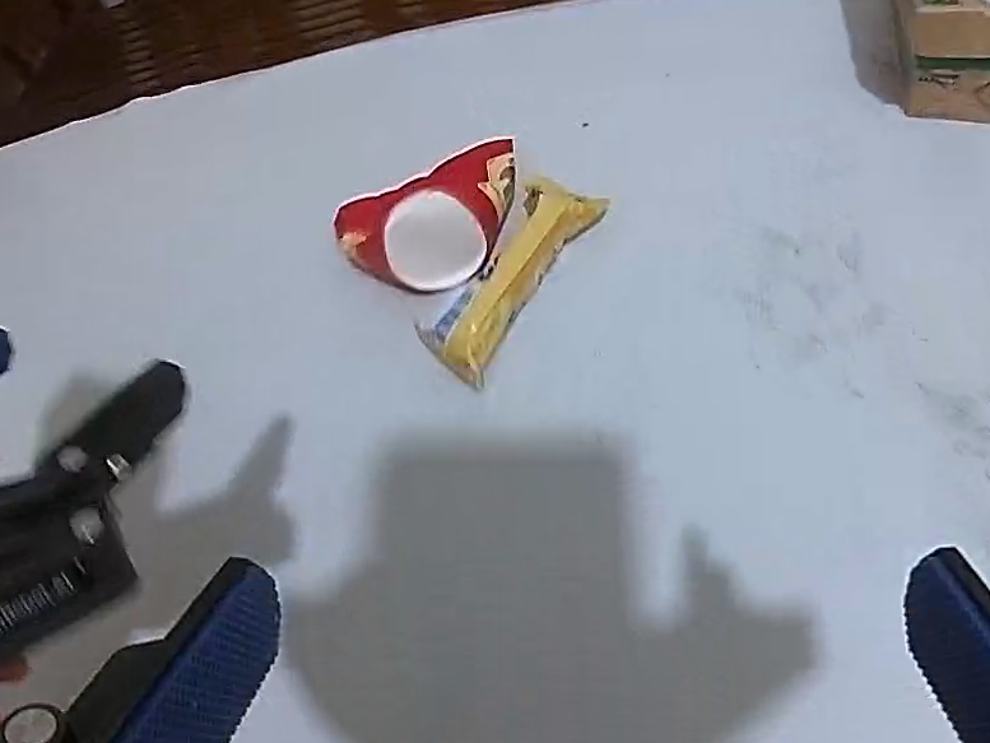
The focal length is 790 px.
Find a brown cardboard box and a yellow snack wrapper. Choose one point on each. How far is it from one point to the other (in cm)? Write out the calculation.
Brown cardboard box: pixel (956, 41), depth ≈ 31.7 cm
Yellow snack wrapper: pixel (482, 312), depth ≈ 32.0 cm
Offset in the image plane ≈ 24.8 cm
Depth offset = 32.0 - 31.7 = 0.3 cm
Distance = sqrt(offset in the image plane^2 + depth offset^2) = sqrt(24.8^2 + 0.3^2) = 24.8 cm
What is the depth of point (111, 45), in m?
1.147
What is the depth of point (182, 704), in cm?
7.7
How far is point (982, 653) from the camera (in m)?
0.085
